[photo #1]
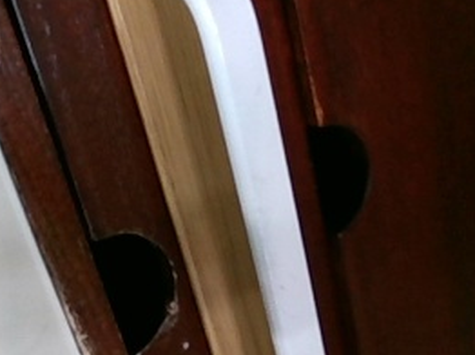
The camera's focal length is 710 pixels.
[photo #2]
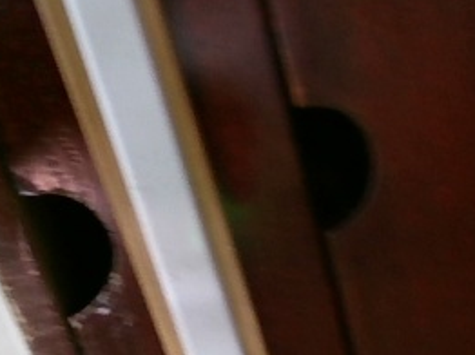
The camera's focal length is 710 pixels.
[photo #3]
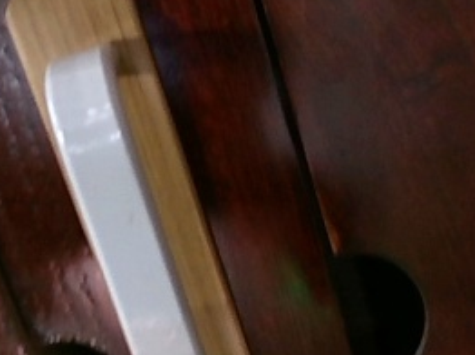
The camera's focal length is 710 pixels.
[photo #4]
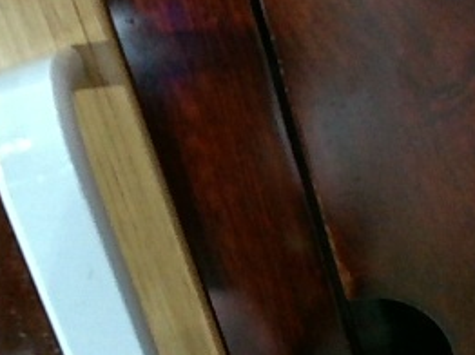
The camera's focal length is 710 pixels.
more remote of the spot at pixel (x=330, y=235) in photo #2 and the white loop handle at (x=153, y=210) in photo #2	the spot at pixel (x=330, y=235) in photo #2
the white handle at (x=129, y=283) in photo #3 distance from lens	0.149 m
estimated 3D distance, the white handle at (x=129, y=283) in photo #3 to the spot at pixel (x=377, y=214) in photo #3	0.069 m
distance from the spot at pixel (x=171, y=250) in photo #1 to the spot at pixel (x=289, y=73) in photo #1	0.066 m
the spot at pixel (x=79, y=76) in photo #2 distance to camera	0.189 m
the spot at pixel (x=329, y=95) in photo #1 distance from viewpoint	0.233 m
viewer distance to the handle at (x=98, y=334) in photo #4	0.119 m
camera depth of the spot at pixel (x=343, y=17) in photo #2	0.198 m
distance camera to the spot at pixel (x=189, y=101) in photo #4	0.142 m
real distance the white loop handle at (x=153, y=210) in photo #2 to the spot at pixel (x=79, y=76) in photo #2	0.045 m
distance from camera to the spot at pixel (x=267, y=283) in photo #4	0.152 m
